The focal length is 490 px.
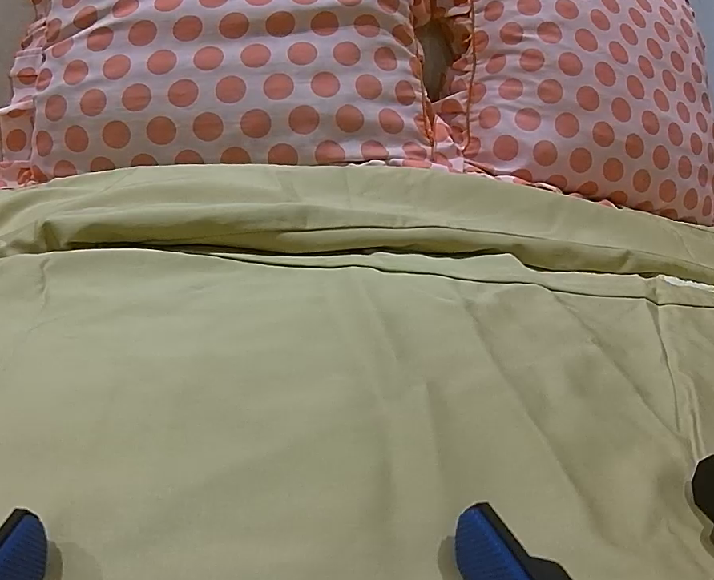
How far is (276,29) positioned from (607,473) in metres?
0.47

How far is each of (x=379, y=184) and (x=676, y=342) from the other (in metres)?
0.21

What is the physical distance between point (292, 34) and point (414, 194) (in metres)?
0.25

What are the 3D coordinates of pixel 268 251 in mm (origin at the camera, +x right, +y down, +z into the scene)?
(-48, -22, 268)

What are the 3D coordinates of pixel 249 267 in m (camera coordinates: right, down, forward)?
(-0.053, -0.012, 0.242)

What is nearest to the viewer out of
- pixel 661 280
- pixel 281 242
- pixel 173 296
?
pixel 173 296

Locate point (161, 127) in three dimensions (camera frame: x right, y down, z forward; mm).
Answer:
(-179, -163, 436)

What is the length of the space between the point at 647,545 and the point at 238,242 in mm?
233

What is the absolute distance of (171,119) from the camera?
1.430ft

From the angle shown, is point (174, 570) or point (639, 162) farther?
point (639, 162)

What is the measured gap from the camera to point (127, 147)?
0.44m

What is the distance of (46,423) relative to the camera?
0.13m

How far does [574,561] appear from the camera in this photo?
10.5 centimetres

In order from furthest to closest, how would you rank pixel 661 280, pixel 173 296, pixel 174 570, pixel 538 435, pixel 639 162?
pixel 639 162 → pixel 661 280 → pixel 173 296 → pixel 538 435 → pixel 174 570

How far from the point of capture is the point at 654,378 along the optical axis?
0.649 feet

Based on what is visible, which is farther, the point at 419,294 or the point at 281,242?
the point at 281,242

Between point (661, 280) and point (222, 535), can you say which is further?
point (661, 280)

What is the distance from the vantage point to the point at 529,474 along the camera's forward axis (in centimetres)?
13.1

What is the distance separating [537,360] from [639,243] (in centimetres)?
23.4

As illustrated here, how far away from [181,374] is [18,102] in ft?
1.65

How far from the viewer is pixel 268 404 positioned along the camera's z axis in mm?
151

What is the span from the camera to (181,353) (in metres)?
0.17

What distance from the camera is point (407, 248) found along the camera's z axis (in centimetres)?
28.4
